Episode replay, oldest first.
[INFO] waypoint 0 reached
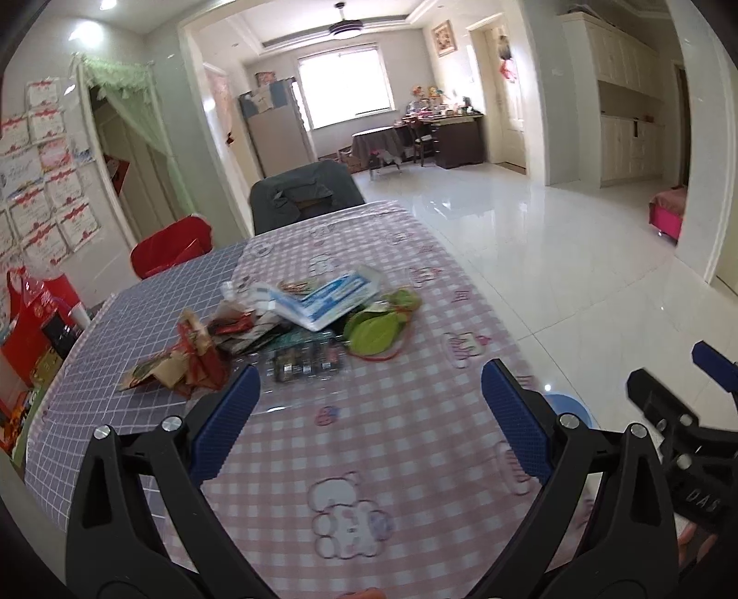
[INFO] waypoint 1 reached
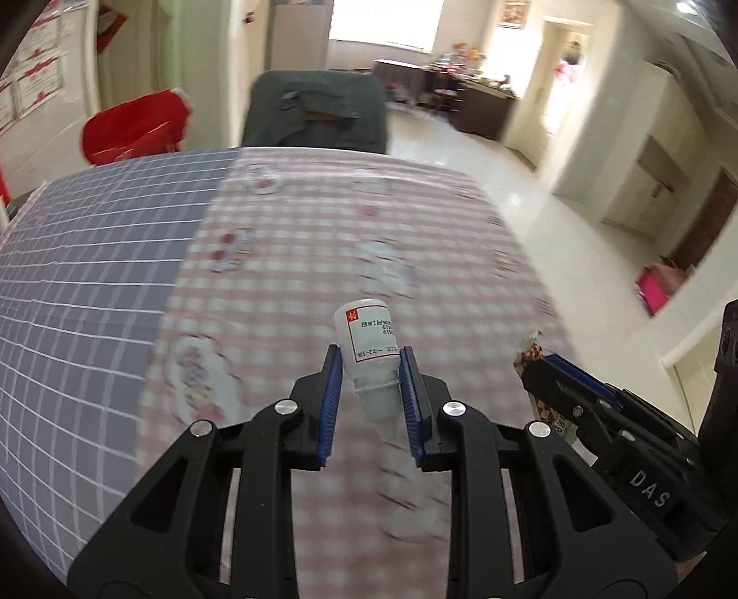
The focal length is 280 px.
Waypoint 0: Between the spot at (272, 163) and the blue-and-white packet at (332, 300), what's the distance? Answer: ~376.7 cm
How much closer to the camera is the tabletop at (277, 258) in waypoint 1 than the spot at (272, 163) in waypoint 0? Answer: 322.9 cm
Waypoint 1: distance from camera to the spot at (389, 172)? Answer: ~43.4 cm
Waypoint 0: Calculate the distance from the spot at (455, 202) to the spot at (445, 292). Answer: ~245.4 cm
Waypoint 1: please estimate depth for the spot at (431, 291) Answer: ~27.8 cm
